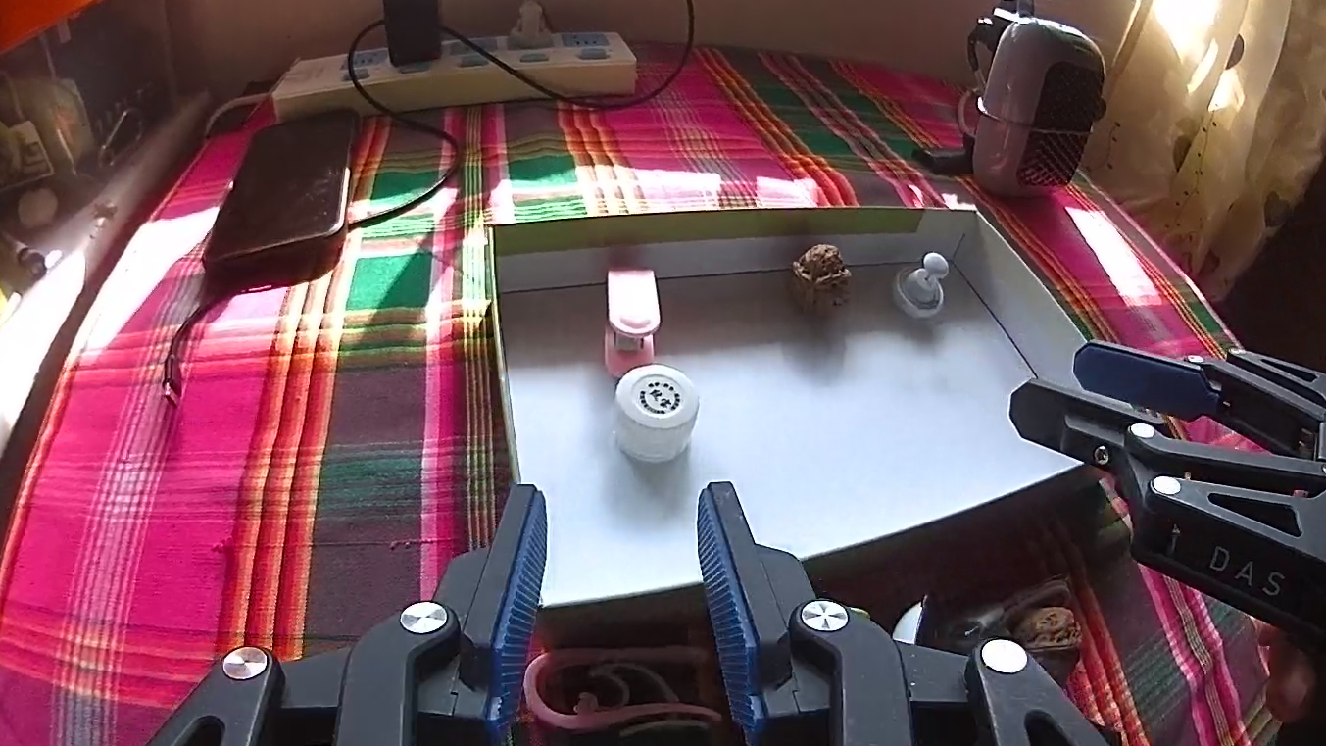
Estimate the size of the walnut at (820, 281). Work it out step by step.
True size ~ 2.5 cm
Edge pixels: (804, 252), (834, 306)
Size in the image = sqrt((834 - 804)**2 + (306 - 252)**2) = 62 px
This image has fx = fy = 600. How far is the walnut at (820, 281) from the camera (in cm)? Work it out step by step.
Distance = focal length * true size / size in the image = 600 * 2.5 / 62 = 24.2 cm
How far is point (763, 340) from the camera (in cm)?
23.7
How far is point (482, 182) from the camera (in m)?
0.304
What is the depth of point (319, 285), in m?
0.243
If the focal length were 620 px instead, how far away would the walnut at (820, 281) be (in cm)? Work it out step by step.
Distance = focal length * true size / size in the image = 620 * 2.5 / 62 = 25.0 cm
